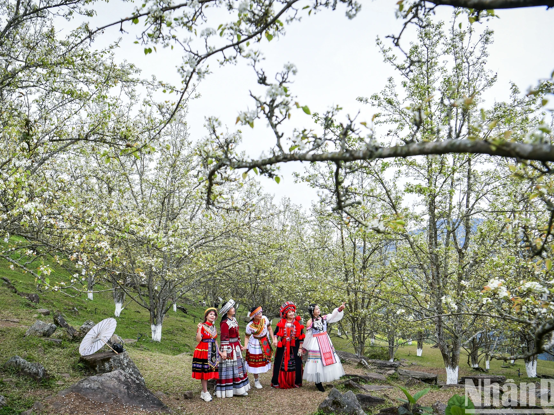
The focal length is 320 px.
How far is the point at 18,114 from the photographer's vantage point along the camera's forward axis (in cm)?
903

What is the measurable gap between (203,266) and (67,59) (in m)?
9.52

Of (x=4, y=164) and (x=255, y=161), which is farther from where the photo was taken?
(x=4, y=164)

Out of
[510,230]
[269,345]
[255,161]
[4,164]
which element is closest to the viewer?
[255,161]

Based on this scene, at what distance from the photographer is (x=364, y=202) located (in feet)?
56.0

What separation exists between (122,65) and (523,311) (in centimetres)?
1180

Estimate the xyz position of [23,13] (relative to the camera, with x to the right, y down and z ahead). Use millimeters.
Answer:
(-5762, -4398, 7259)

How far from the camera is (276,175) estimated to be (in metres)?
3.37

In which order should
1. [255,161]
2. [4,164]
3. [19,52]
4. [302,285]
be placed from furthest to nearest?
[302,285], [19,52], [4,164], [255,161]

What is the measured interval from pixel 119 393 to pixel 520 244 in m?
12.3

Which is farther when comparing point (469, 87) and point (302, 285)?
point (302, 285)

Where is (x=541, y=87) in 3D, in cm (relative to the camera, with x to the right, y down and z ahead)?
(282, -128, 341)

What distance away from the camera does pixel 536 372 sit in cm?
2004

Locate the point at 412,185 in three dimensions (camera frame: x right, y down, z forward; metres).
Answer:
(4.42, -0.73, 10.49)

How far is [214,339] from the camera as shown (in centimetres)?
854

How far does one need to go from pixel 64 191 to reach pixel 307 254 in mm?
16503

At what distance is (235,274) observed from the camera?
18050 mm

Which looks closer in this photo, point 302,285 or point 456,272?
point 456,272

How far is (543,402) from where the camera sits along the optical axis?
26.4 feet

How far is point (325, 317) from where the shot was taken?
10.4 metres

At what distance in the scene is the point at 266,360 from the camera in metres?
9.89

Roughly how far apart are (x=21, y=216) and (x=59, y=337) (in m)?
4.87

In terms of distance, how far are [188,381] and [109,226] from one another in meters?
5.05
